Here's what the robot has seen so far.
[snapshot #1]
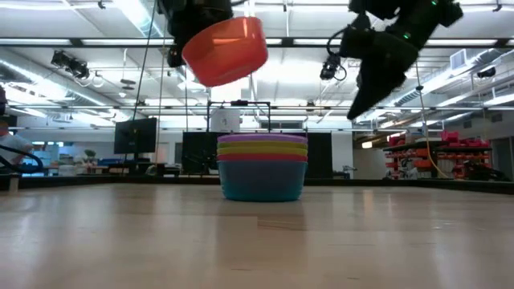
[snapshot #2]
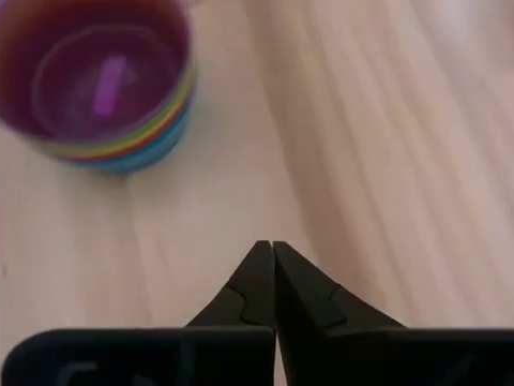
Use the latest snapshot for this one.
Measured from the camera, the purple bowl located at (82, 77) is 22.6 cm away.
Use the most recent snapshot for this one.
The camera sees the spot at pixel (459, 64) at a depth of 28.6 cm.
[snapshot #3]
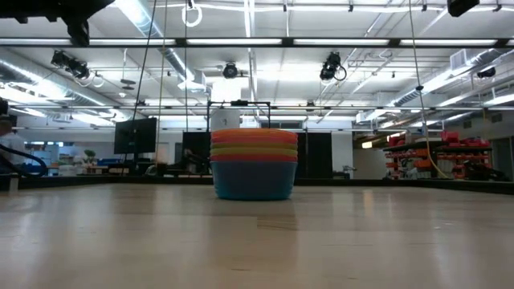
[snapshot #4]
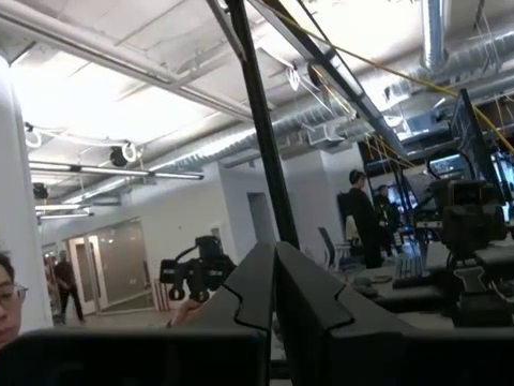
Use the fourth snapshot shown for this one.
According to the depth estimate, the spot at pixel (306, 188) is 515.8 cm from the camera.
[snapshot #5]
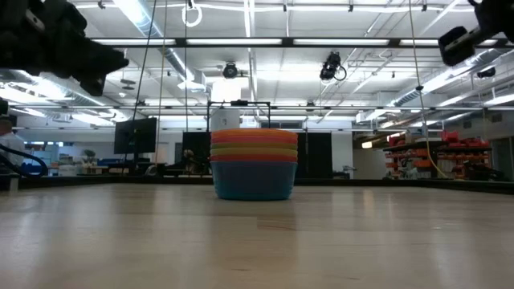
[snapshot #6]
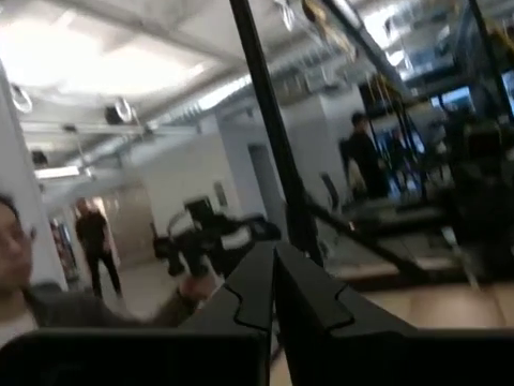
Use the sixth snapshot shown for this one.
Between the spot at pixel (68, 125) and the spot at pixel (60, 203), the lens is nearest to the spot at pixel (68, 125).
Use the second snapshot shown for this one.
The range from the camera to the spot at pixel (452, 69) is 28.4 cm.
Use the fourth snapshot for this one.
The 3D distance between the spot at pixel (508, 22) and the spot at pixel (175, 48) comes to 336.5 cm.
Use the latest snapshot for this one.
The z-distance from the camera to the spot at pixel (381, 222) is 114.5 cm.
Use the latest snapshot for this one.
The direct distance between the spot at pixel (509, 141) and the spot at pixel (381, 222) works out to 60.8 cm.
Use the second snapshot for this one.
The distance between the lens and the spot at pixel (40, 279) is 21.5 cm.
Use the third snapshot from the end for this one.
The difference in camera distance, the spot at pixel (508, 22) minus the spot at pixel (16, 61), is 100.5 cm.
